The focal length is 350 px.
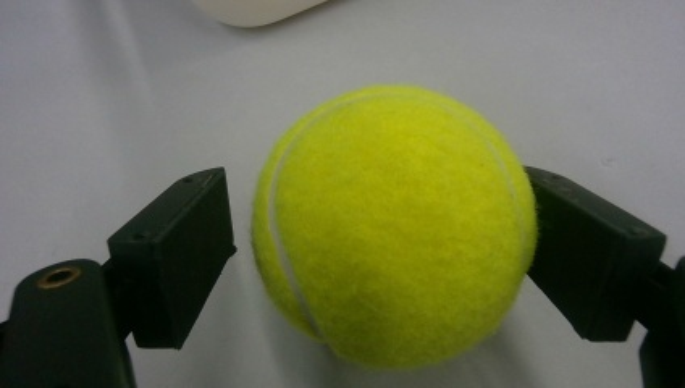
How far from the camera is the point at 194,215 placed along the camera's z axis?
7.9 cm

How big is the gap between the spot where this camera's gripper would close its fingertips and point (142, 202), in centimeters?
8.9

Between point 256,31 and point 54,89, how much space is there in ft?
0.33

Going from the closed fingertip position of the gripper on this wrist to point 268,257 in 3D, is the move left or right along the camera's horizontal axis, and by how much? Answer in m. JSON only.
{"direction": "left", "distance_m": 0.024}

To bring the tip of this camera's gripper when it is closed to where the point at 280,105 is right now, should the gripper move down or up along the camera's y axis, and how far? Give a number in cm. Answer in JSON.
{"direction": "up", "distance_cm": 4.5}

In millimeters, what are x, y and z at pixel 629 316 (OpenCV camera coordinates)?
(57, 24, 69)

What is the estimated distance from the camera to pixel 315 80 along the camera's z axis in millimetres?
158

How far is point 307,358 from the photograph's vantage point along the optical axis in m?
0.11

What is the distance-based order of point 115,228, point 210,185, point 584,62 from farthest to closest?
point 584,62 > point 115,228 > point 210,185

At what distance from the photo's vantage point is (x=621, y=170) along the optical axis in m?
0.13

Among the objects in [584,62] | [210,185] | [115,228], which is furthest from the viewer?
[584,62]

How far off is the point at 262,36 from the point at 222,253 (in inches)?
4.80

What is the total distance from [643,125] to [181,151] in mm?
187

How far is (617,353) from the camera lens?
0.10 m

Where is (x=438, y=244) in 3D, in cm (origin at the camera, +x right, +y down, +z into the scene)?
(1.7, 0.9, 6.1)

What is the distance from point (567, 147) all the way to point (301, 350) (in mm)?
124

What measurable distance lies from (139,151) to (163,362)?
85 millimetres

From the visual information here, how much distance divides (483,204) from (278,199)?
3.9 cm

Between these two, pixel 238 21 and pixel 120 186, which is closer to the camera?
pixel 120 186

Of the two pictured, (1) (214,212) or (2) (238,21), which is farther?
(2) (238,21)

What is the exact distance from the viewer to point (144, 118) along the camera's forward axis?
0.15 metres

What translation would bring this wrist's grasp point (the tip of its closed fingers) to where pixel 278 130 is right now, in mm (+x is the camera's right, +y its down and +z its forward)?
(-35, -33, 35)

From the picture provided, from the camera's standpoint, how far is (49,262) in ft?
0.42

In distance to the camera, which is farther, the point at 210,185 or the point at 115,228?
the point at 115,228

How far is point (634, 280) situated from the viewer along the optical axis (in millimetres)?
66

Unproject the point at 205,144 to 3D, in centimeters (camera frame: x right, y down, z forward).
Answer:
(-5.6, -2.0, 14.6)

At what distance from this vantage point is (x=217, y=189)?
0.09m
